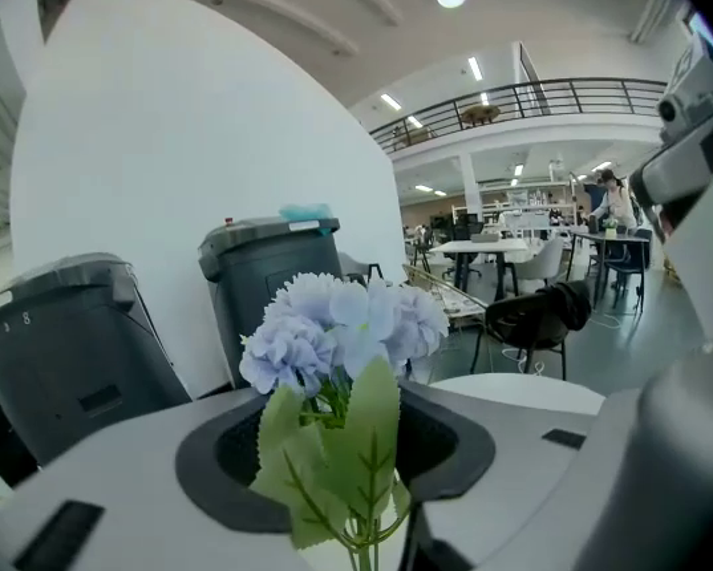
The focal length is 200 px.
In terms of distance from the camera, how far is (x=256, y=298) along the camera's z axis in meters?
0.62

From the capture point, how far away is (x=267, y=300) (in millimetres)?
640

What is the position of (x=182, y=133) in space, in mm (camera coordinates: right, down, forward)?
(-1074, -983, 804)

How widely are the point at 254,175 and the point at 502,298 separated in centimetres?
206.9

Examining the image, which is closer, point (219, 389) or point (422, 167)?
point (219, 389)

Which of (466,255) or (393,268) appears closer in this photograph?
(466,255)

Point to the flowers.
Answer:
(341, 328)

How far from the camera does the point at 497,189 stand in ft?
11.66

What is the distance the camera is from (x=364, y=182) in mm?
2362

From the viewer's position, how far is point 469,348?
153.6cm

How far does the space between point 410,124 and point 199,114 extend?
17.341ft

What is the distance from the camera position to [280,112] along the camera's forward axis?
135.0 centimetres

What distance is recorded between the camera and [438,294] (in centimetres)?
128.5

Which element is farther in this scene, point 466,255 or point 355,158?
point 355,158

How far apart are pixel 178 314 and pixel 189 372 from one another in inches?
15.41

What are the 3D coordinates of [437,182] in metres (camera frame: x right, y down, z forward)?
(2.685, -3.315, 5.963)

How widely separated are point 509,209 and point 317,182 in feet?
13.21

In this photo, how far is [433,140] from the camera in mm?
3935
